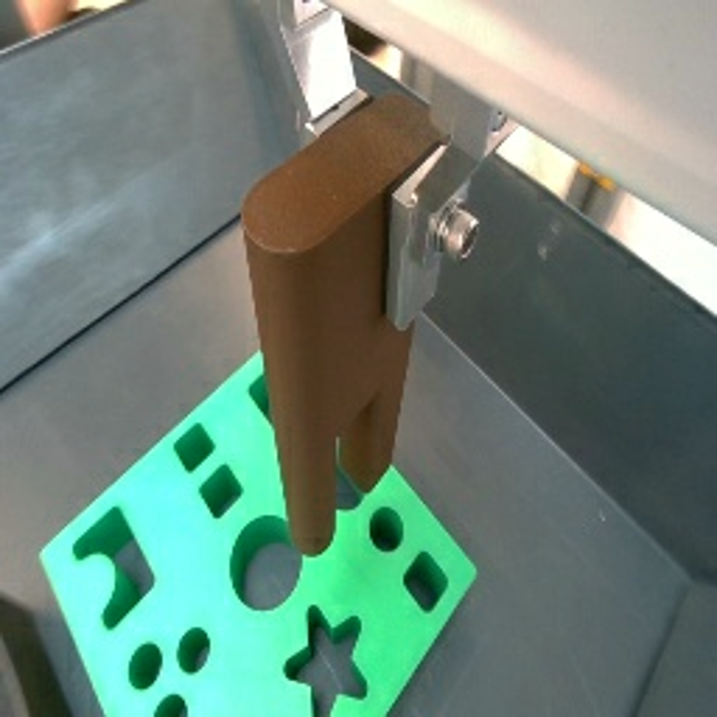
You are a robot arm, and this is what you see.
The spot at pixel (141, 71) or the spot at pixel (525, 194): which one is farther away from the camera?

The spot at pixel (141, 71)

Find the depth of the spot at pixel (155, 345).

463 mm

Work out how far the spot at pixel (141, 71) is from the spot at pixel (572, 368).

499 mm

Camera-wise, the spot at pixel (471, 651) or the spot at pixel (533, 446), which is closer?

The spot at pixel (471, 651)

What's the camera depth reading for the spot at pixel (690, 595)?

361 mm

